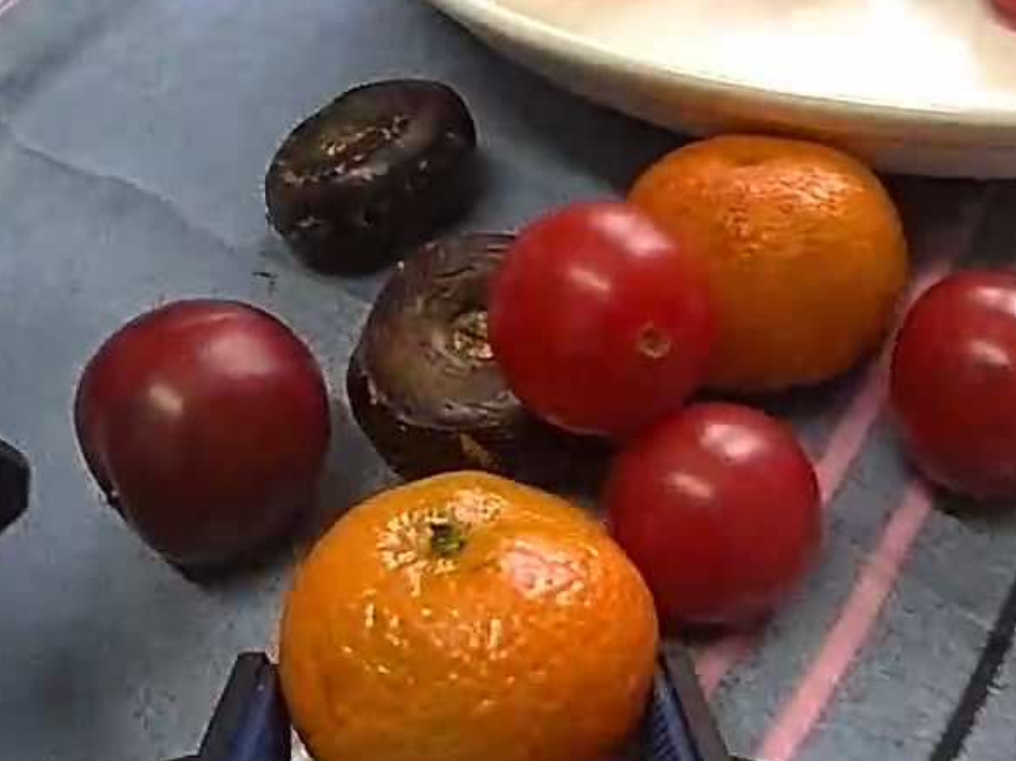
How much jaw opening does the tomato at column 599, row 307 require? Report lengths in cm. 2.8
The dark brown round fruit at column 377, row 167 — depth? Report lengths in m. 0.187
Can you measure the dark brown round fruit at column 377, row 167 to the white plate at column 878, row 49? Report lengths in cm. 10.5
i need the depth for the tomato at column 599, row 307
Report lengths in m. 0.127
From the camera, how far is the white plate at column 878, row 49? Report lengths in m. 0.198
